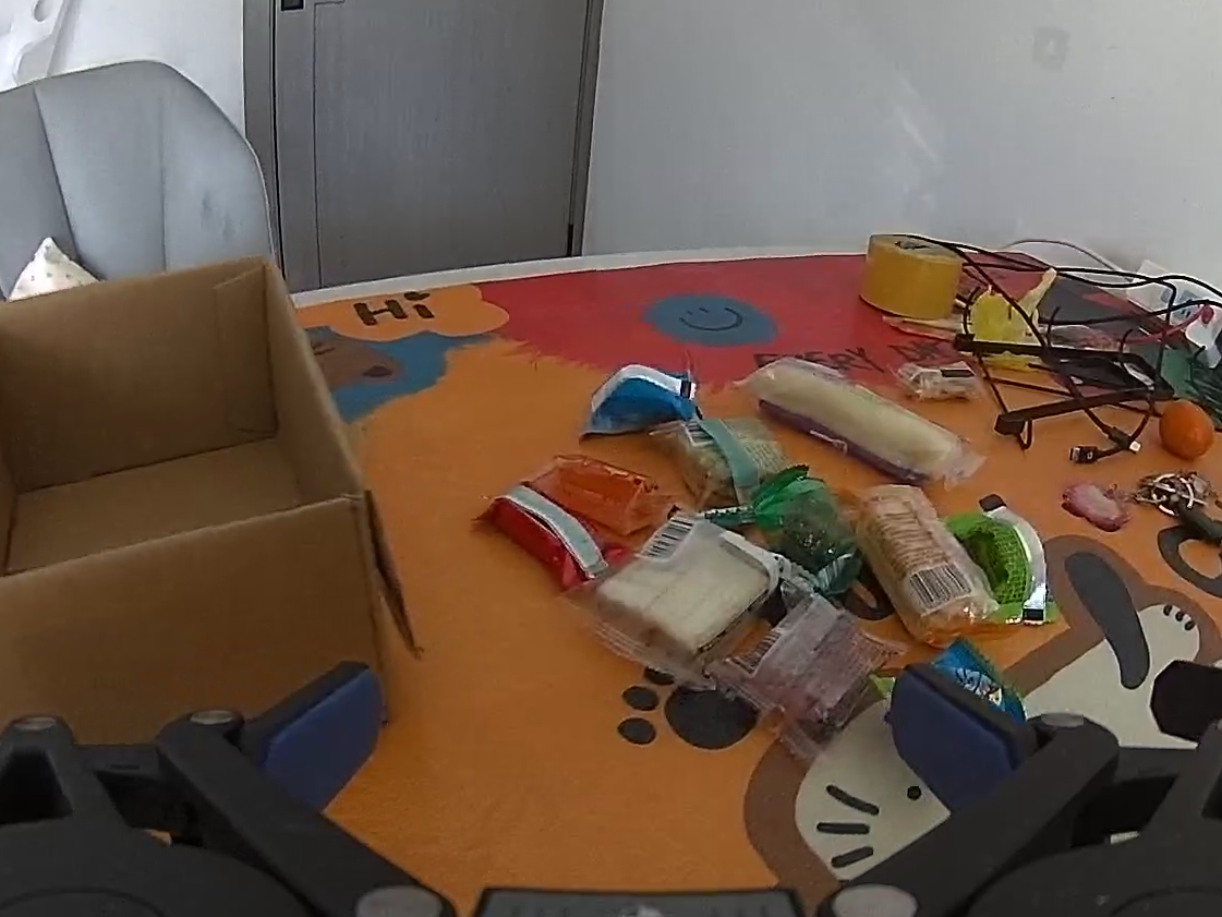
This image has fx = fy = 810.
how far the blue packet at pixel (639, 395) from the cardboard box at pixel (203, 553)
~26.1 centimeters.
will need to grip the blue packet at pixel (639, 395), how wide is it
~3.4 centimeters.
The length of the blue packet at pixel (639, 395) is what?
~5.5 centimeters.
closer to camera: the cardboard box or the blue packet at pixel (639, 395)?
The cardboard box.
